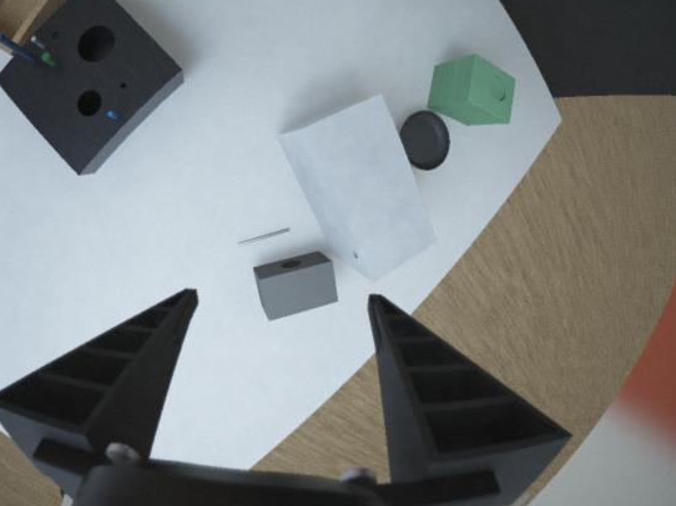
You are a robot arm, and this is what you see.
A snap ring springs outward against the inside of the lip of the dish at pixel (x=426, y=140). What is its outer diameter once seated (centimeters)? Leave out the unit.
7.3

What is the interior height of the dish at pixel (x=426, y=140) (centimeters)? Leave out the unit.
1.3

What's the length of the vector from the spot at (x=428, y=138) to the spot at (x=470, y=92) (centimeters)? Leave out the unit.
9.3

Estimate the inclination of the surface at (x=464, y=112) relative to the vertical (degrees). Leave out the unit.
0

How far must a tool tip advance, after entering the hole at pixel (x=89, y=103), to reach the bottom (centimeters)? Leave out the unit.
3.8

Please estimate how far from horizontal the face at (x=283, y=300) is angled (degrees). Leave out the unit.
0

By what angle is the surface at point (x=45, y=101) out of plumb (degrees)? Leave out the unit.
90

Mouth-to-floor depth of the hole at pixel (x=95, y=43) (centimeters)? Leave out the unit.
3.2

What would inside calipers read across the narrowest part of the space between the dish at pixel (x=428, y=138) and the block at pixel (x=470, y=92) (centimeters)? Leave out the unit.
0.8

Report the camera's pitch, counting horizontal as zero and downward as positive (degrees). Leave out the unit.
63

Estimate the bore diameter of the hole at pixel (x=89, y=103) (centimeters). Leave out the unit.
2.4

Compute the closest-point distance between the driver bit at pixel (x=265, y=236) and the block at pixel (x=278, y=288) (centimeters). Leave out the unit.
2.8

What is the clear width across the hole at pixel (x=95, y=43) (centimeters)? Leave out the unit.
3.6

